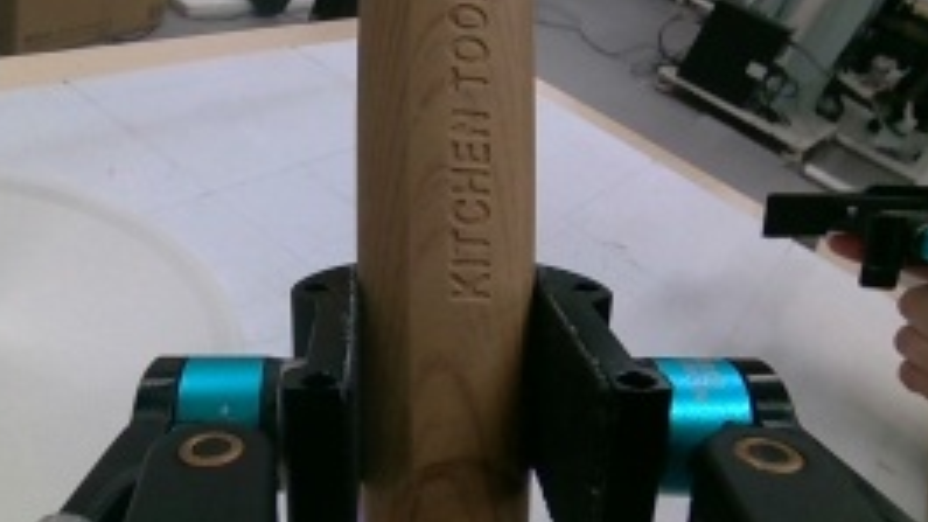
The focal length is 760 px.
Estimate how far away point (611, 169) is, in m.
0.607
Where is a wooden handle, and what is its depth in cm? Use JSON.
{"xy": [446, 166], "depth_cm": 8.3}
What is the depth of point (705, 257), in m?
0.541
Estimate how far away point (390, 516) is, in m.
0.085
